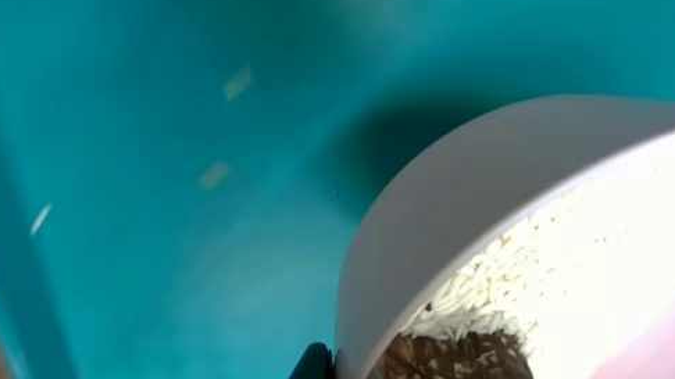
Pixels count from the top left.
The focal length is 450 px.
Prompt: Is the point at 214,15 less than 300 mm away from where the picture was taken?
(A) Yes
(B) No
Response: (A) Yes

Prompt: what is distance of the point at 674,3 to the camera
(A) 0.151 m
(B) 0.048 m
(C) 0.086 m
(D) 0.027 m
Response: (A) 0.151 m

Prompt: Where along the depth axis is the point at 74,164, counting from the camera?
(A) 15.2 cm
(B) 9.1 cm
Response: (A) 15.2 cm

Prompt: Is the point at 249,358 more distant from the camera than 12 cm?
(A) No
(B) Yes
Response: (B) Yes

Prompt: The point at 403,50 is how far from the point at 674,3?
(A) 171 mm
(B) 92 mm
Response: (B) 92 mm

